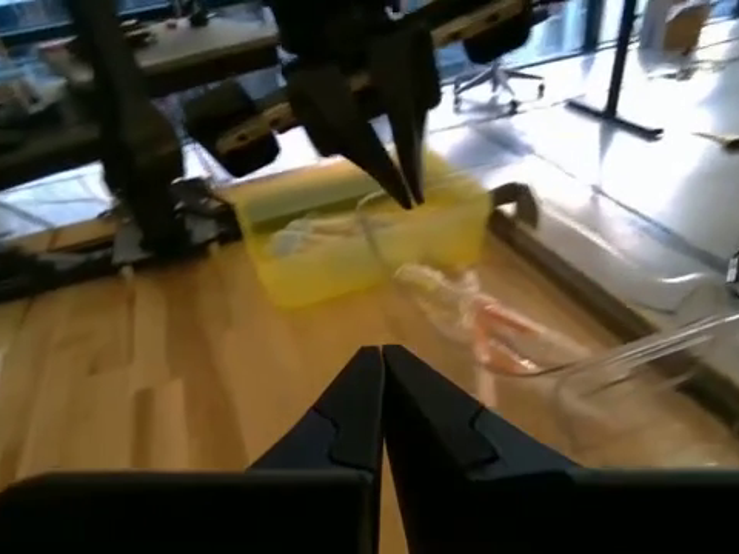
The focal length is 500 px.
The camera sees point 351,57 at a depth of 24 centimeters.
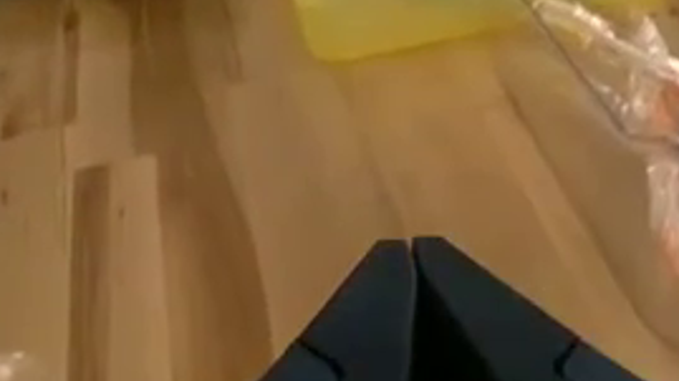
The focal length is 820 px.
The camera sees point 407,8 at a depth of 47 centimeters.
